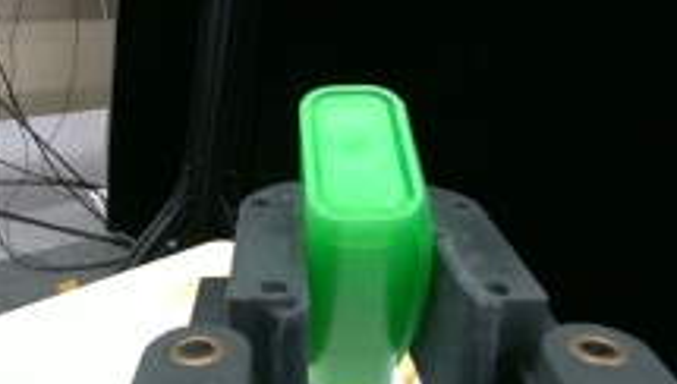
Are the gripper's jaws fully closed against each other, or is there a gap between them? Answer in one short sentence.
There is a gap between the jaws, with an object in it.

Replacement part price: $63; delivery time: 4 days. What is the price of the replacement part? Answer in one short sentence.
The replacement part costs $63.

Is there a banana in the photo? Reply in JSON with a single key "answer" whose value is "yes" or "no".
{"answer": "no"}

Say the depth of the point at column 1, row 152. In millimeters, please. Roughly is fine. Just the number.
1990

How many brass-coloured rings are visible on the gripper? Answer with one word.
Two

